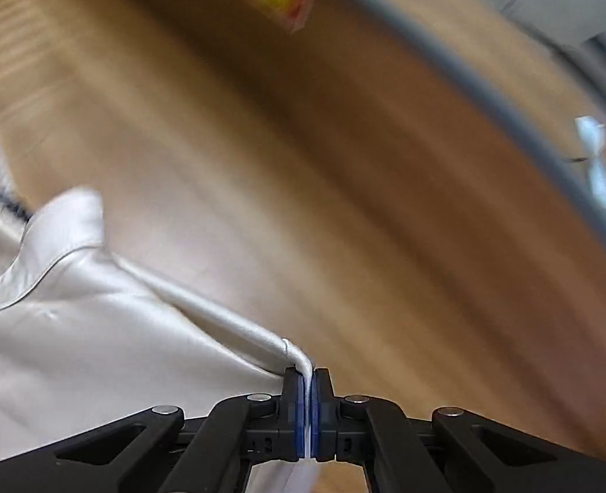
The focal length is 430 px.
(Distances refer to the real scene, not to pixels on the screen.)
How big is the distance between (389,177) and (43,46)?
322mm

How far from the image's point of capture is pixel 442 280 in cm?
30.7

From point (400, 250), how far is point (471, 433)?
0.240 m

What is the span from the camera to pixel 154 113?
301mm

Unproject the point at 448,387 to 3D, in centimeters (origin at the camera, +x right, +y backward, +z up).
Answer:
(9.6, -26.3, -9.1)

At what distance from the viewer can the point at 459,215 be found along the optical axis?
0.956 ft

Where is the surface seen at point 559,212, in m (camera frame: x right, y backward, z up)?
(0.162, -0.242, 0.024)

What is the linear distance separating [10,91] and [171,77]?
136mm

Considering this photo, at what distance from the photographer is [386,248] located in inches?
11.99

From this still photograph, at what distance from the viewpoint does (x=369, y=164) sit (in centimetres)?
32.2

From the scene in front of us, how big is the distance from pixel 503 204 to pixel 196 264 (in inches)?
7.84

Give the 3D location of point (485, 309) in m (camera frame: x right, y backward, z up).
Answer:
(0.137, -0.303, -0.045)

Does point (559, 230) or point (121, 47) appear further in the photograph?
point (121, 47)

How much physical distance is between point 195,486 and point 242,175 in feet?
0.837

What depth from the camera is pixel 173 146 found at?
29.0 centimetres

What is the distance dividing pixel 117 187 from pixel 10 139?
0.096m

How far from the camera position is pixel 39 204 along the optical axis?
0.236 meters

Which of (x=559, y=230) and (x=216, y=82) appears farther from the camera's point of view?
(x=216, y=82)

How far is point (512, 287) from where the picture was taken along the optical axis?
288mm

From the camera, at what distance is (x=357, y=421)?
0.092 meters
